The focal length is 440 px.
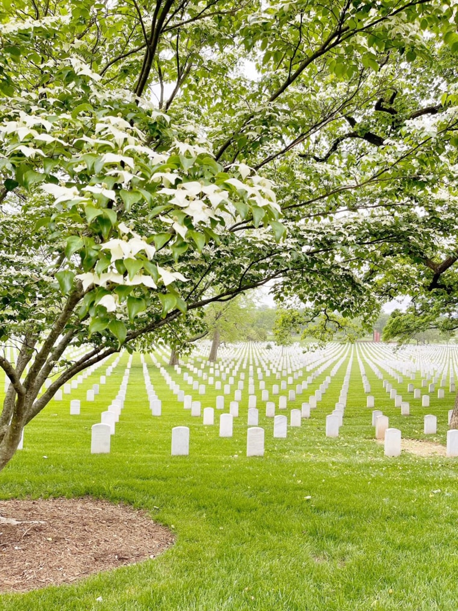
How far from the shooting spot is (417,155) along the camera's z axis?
4.51 metres

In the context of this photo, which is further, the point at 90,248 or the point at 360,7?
the point at 360,7

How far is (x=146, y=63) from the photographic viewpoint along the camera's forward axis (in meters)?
3.90

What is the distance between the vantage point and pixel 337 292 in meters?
6.28

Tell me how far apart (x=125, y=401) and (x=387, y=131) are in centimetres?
1348

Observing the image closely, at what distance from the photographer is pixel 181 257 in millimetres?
5168

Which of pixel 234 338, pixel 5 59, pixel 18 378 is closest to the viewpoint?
pixel 5 59

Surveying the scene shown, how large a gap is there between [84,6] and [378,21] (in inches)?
92.7

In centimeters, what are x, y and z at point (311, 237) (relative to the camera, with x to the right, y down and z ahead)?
(96, -78, 516)

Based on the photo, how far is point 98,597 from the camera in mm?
3674

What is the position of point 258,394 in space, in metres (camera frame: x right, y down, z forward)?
(1.37, 4.15, 20.78)

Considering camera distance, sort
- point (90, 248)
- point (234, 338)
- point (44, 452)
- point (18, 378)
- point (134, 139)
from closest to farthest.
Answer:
point (90, 248), point (134, 139), point (18, 378), point (44, 452), point (234, 338)

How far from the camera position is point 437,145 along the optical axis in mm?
4641

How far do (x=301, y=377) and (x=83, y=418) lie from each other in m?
17.7

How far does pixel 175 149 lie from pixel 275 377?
2567 cm

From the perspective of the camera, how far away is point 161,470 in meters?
7.43

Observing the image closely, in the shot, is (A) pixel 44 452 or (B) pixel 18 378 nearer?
(B) pixel 18 378

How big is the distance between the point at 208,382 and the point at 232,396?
5221mm

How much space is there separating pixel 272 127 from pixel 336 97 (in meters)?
2.33

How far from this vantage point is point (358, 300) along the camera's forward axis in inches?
257

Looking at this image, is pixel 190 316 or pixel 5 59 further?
pixel 190 316

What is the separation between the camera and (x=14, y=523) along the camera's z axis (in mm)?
5043

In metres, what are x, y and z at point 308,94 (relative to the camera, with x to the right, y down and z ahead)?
(0.99, -2.63, 5.54)
